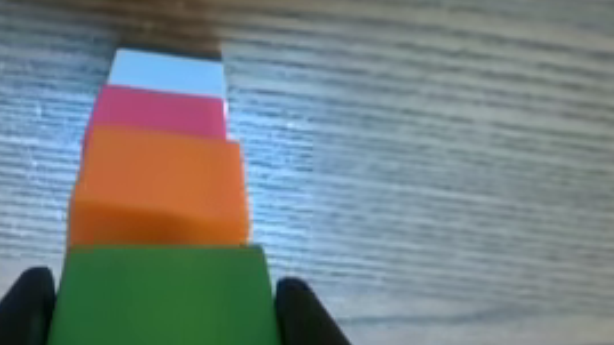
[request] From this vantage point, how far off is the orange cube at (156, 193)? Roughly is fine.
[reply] Depth: 4 inches.
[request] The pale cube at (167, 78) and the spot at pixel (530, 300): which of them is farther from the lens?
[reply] The spot at pixel (530, 300) is the more distant one.
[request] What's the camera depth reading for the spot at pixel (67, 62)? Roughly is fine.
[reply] The spot at pixel (67, 62) sits about 7 inches away.
